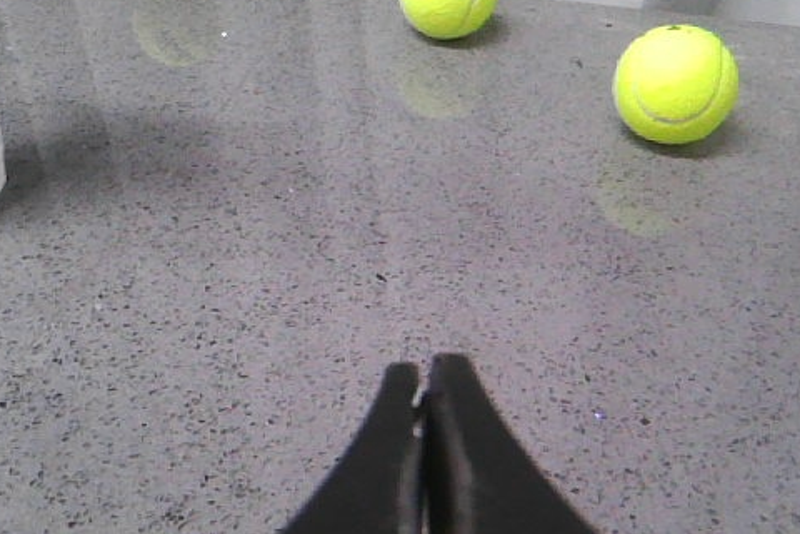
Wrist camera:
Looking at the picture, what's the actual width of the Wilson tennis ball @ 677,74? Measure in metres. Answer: 0.07 m
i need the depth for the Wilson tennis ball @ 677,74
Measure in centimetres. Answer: 44 cm
